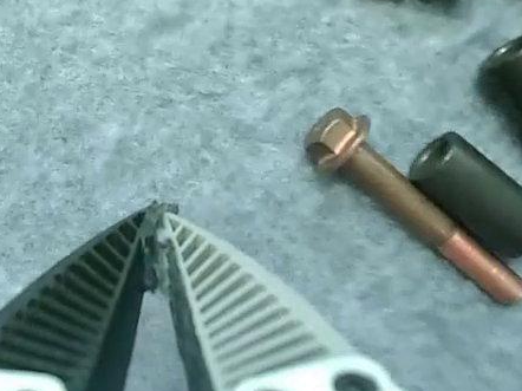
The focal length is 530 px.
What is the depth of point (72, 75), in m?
0.162
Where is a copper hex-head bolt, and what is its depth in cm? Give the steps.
Location: (337, 147)
Endpoints: (319, 119), (485, 292)
Size in pixels = sqrt((485 - 319)^2 + (292 - 119)^2) = 240 px
Actual size: about 7.0 cm
Distance from the camera = focal length * actual size / size in pixels = 530 * 7.0 / 240 = 15.5 cm
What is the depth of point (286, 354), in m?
0.083
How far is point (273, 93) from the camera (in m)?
0.157
